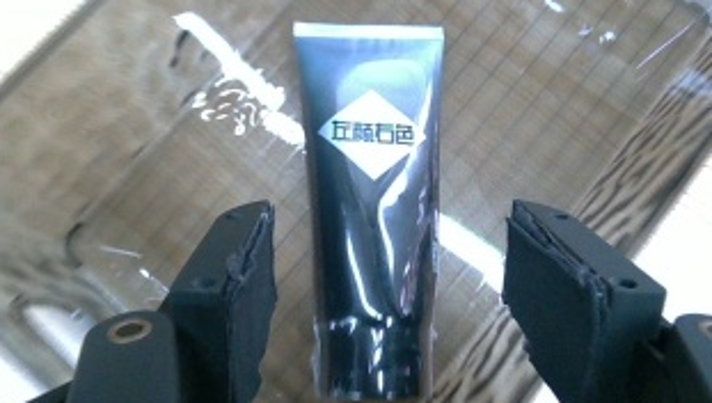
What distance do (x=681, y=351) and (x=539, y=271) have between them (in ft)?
0.087

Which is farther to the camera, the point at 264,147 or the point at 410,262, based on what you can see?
the point at 264,147

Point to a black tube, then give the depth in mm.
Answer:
(374, 200), 174 mm

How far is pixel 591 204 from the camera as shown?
180 mm

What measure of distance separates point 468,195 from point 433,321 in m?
0.052

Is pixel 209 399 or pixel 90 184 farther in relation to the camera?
pixel 90 184

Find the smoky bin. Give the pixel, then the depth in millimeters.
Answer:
[35,152], 155 millimeters

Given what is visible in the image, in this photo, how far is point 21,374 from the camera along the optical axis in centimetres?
19.1

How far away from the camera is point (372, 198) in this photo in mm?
174

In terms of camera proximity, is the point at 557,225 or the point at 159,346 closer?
the point at 159,346

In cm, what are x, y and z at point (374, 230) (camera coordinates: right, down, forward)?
(0.6, 1.0, 17.2)

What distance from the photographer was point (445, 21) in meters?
0.215

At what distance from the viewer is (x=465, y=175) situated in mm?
202

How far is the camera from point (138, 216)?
201 millimetres

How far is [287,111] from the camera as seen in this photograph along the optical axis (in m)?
0.208

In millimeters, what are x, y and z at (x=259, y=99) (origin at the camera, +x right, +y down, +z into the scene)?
(-40, -43, 210)

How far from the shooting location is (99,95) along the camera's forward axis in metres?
0.163

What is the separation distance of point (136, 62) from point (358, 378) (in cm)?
13.2

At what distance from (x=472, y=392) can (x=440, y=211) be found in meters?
0.069
